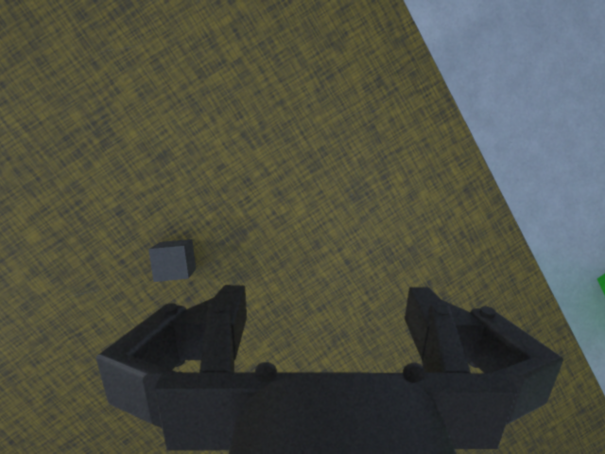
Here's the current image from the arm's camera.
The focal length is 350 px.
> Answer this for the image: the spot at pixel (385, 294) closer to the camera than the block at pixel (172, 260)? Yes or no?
no
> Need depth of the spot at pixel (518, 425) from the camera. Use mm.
429 mm
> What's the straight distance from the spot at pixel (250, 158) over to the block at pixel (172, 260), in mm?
124 mm
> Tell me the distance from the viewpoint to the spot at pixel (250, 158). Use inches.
14.0 in
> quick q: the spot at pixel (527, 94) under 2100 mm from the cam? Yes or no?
yes
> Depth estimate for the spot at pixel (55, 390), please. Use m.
0.379 m
